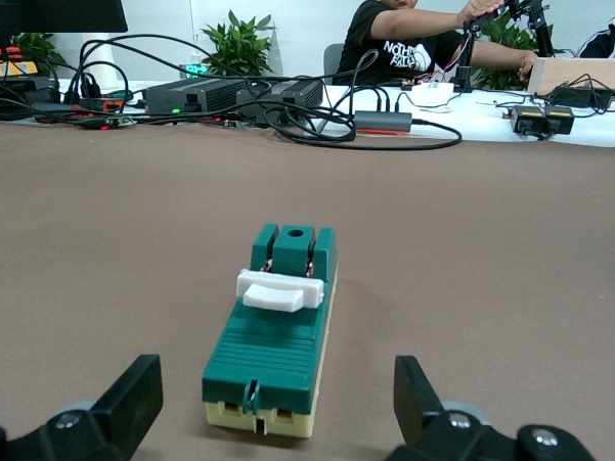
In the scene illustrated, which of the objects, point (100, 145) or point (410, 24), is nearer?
point (100, 145)

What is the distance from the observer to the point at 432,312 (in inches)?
9.10

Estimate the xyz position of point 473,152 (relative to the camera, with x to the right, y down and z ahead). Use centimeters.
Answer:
(22.4, -10.5, 53.4)

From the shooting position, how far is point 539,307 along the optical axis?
0.770ft

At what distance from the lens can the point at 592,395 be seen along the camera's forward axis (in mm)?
177

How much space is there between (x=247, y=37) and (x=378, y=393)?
3.513 meters

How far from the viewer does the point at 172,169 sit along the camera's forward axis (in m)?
0.471

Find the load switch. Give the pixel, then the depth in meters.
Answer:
(272, 331), 0.173 meters

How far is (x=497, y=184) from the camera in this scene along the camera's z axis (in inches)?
16.68

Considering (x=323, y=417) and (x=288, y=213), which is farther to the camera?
(x=288, y=213)

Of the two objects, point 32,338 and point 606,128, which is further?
point 606,128

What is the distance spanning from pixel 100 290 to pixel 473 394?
222mm

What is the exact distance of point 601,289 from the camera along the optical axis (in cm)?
25.1

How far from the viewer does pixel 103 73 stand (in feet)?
2.783

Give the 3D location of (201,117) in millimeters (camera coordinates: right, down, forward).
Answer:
(-175, -187, 655)

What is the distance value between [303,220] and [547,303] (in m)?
0.192

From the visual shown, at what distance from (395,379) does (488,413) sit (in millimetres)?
57

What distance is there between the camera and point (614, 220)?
0.344 m
